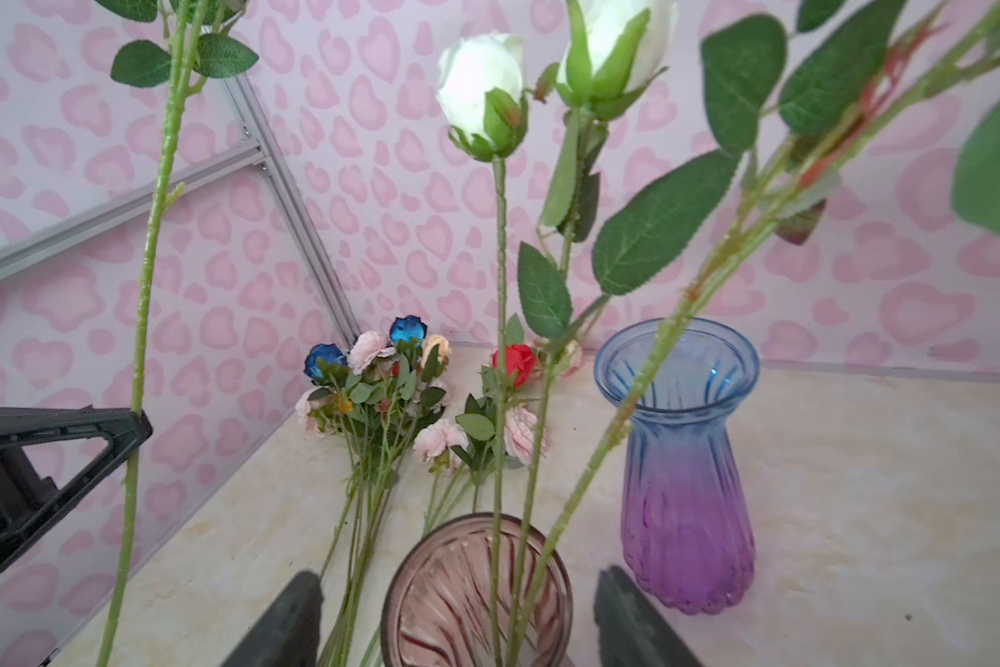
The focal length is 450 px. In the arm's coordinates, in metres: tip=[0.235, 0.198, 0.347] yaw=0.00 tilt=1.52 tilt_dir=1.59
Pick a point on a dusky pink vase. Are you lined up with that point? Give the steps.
Dusky pink vase: at (443, 628)
Where the gripper would land if lowered vertically: below the picture
Offset right in the picture ≈ -0.055 m
Offset up in the picture ≈ 0.086 m
Picture right, in the arm's axes = (cos(yaw), sin(yaw)) = (cos(0.00), sin(0.00)) = (1.000, 0.000)
Picture up, in the arm's axes = (-sin(yaw), cos(yaw)) = (0.000, 1.000)
Move = offset right * picture right + offset up * picture up = -0.055 * (1.000, 0.000) + 0.086 * (0.000, 1.000) = (-0.055, 0.086) m
Target = tip + move = (0.235, 0.198) + (-0.055, 0.086) = (0.180, 0.284) m
Distance to move = sqrt((-0.055)^2 + 0.086^2) = 0.102 m
Lined up (within 0.02 m)? 0.102 >= 0.02, so no
